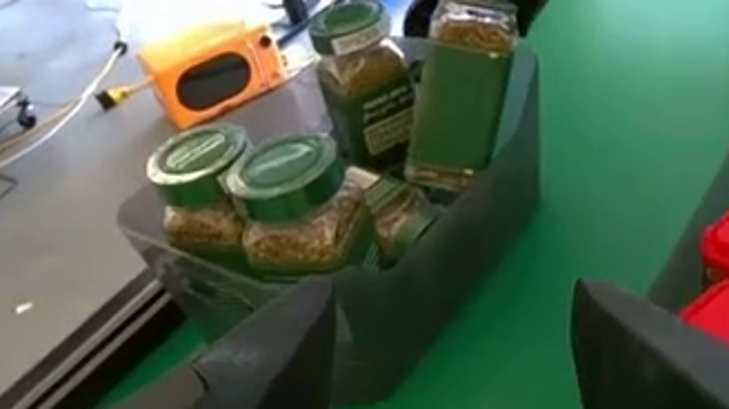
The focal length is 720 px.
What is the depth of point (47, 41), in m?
4.180
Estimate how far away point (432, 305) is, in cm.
33.4
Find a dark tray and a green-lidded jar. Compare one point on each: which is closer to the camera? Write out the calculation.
Dark tray: pixel (401, 301), depth ≈ 31.4 cm
Green-lidded jar: pixel (363, 70), depth ≈ 38.6 cm
Comparison: 31.4 < 38.6
Closer: dark tray
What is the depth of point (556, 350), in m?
0.322
